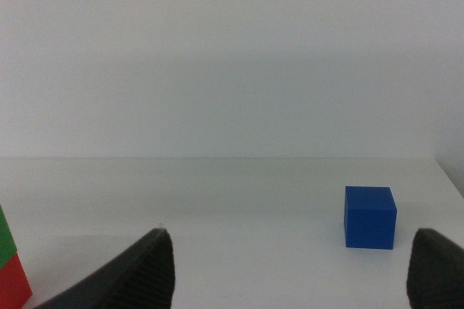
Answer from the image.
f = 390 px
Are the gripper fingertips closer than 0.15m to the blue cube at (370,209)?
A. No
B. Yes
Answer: A
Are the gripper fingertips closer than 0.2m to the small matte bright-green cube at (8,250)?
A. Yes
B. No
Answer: B
